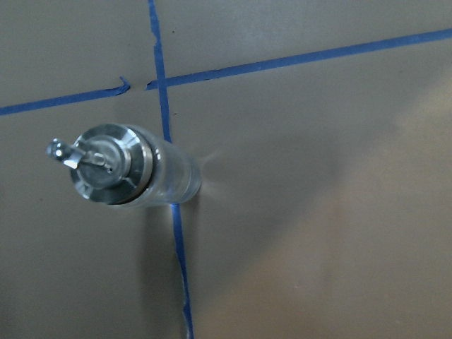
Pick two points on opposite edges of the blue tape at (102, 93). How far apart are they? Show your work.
Real size ≈ 15.8 cm
Edges: (5, 115), (128, 83)
Apparent size = √((128 − 5)² + (115 − 83)²) = 127 px
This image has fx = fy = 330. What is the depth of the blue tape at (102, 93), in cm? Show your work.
Distance from the camera = focal length × real size / apparent size = 330 × 15.8 / 127 = 41.1 cm
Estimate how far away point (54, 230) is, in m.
0.382
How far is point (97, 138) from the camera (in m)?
0.205
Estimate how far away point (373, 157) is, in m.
0.352
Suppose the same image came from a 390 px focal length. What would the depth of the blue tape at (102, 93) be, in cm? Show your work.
Distance from the camera = focal length × real size / apparent size = 390 × 15.8 / 127 = 48.5 cm
